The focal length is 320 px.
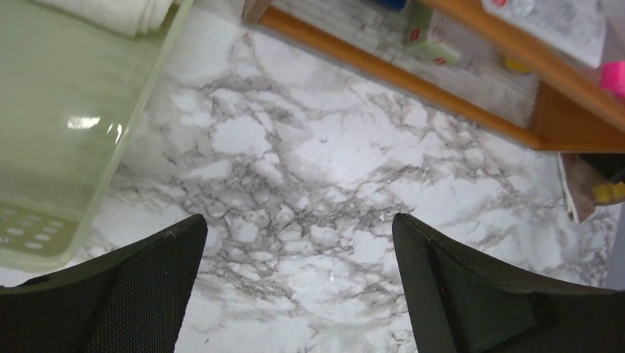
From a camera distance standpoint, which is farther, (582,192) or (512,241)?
(582,192)

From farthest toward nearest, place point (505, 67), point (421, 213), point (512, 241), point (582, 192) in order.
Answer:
point (582, 192), point (512, 241), point (505, 67), point (421, 213)

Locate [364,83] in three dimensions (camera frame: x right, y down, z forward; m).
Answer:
(0.061, -0.109, 0.378)

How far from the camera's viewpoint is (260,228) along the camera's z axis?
33.9cm

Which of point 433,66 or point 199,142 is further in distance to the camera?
point 433,66

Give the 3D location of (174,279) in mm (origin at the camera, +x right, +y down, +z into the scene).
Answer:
(-49, 36, 113)

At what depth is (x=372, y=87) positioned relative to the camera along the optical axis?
0.383m

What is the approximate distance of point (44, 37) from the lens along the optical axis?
0.246 meters

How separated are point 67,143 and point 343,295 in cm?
32.1

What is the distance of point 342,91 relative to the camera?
0.366 m

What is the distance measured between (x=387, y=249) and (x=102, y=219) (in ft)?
1.041

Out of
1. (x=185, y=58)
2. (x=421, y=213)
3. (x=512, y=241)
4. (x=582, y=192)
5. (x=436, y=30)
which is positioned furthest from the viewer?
(x=582, y=192)

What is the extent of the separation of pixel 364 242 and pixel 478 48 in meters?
0.315

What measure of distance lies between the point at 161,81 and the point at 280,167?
0.450ft

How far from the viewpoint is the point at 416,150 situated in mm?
421

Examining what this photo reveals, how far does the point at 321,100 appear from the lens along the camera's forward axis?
35.6cm

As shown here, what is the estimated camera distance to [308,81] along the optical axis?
0.347m

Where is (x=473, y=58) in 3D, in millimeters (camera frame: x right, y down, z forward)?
(225, -165, 448)

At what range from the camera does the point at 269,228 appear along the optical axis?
343 mm

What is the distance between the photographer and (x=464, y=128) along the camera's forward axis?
0.457 meters

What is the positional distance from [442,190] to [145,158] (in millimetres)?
371

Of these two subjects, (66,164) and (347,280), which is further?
(347,280)

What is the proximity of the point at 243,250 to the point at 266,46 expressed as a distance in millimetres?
209
